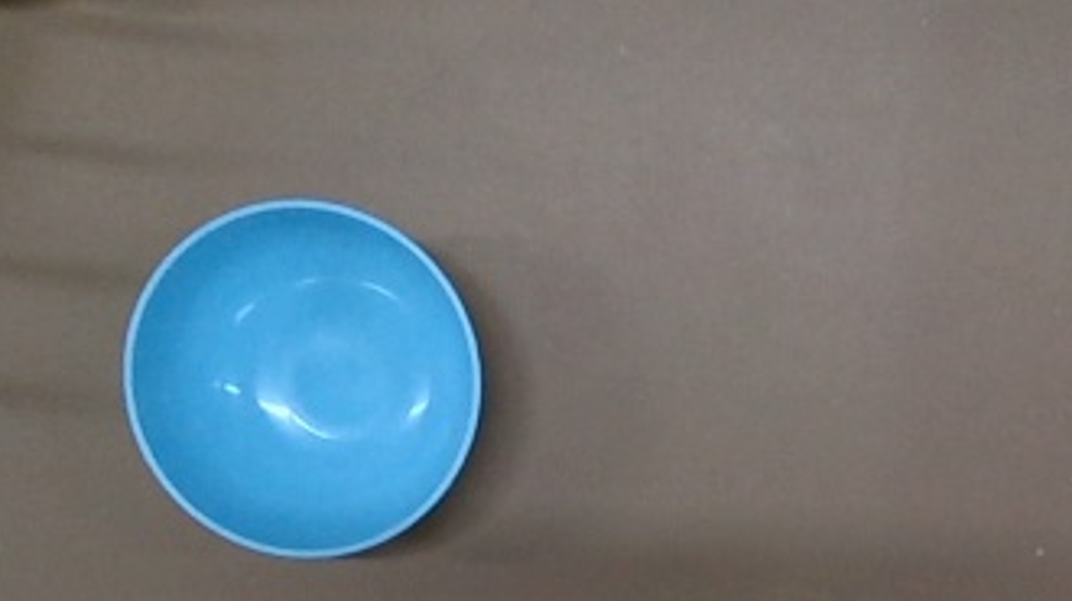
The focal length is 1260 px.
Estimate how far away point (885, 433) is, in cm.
52.7
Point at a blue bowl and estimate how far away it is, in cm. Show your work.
Pixel: (303, 355)
Edges: (125, 380), (479, 380)
Size in pixels = 479 - 125 = 354 px
True size ≈ 13.1 cm
Distance from the camera = focal length * true size / size in pixels = 1260 * 13.1 / 354 = 46.6 cm
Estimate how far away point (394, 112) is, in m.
0.512
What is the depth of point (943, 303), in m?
0.522
